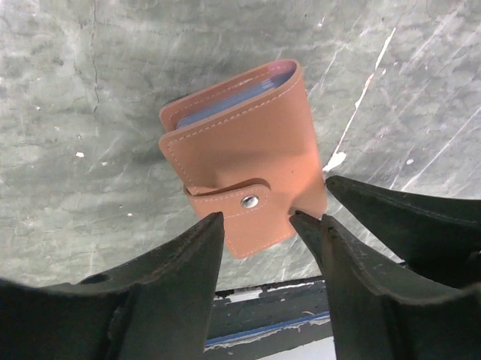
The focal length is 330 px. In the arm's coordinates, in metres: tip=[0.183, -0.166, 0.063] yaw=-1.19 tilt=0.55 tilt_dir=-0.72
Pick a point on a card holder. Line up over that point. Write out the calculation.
Card holder: at (240, 150)
Where the gripper would land: (247, 186)
Error right in the picture ≈ -0.001 m
Error up in the picture ≈ 0.022 m
Picture right, in the arm's axes = (cos(yaw), sin(yaw)) = (cos(-1.19), sin(-1.19)) = (0.372, -0.928)
Picture up, in the arm's axes = (-sin(yaw), cos(yaw)) = (0.928, 0.372)
Move = error right * picture right + error up * picture up = -0.001 * (0.372, -0.928) + 0.022 * (0.928, 0.372) = (0.020, 0.009) m
Target = tip + move = (0.183, -0.166) + (0.020, 0.009) = (0.203, -0.157) m
Length of the move = sqrt(0.020^2 + 0.009^2) = 0.022 m
Lined up already (within 0.02 m)? 0.022 >= 0.02, so no
